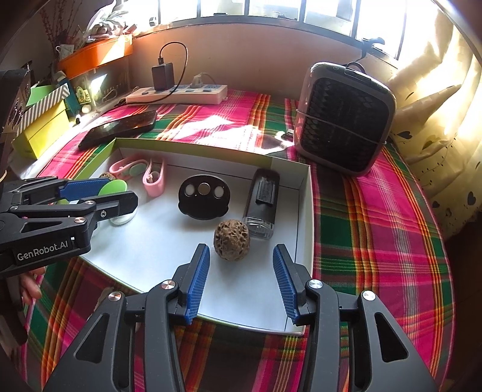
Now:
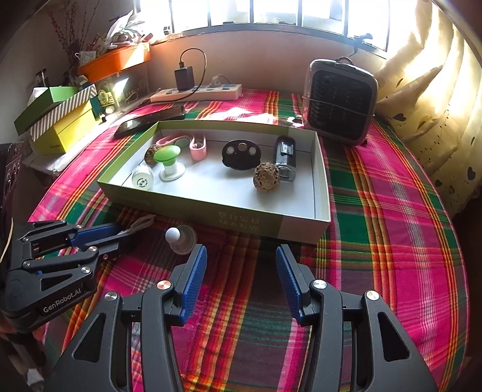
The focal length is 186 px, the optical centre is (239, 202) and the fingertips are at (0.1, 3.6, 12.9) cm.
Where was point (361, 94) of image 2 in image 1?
[375, 115]
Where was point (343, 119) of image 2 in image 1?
[346, 145]
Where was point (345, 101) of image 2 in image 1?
[353, 121]
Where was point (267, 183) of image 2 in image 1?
[229, 254]
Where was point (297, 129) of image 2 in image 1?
[284, 158]
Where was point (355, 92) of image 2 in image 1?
[367, 111]
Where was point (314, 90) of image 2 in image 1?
[312, 103]
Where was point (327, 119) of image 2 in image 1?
[325, 143]
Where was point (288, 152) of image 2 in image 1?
[266, 200]
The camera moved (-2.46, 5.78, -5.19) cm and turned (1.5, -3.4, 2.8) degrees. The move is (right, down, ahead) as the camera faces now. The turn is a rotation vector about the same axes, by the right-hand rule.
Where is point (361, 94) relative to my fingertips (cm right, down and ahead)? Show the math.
In image 1: (375, 115)
Lens distortion: too large to triangulate
Depth ≈ 19.0 cm
Right of the camera ≈ 17.6 cm
Down from the camera ≈ -15.5 cm
Offset = (right, down, depth) - fingertips = (17.6, -15.5, 19.0) - (0.1, 3.6, 12.9) = (17.5, -19.1, 6.1) cm
Between the fingers? no
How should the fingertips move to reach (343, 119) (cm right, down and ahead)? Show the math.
In image 1: (346, 145)
Lens distortion: too large to triangulate
Depth ≈ 23.1 cm
Right of the camera ≈ 15.8 cm
Down from the camera ≈ -12.6 cm
Offset = (right, down, depth) - fingertips = (15.8, -12.6, 23.1) - (0.1, 3.6, 12.9) = (15.7, -16.2, 10.2) cm
Between the fingers? no
